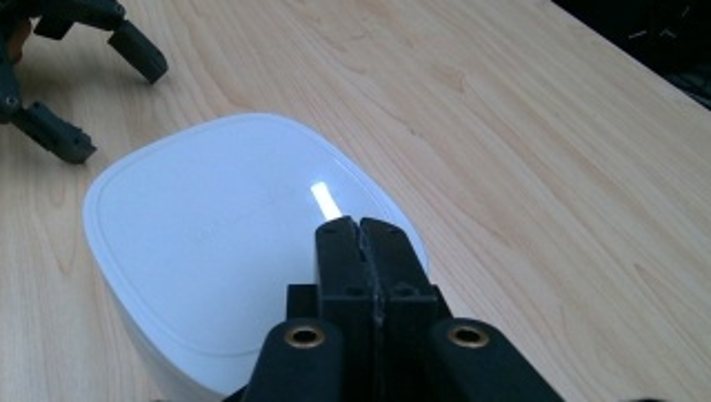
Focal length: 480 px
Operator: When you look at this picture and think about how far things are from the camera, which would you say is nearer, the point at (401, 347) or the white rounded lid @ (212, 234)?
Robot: The point at (401, 347)
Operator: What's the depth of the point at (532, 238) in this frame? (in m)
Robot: Roughly 0.292 m
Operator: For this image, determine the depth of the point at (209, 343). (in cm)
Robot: Roughly 9.3 cm
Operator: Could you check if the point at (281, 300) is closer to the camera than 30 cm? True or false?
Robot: True
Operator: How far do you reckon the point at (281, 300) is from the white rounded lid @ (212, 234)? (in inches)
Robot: Roughly 1.0 in
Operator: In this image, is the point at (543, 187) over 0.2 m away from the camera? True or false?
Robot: True
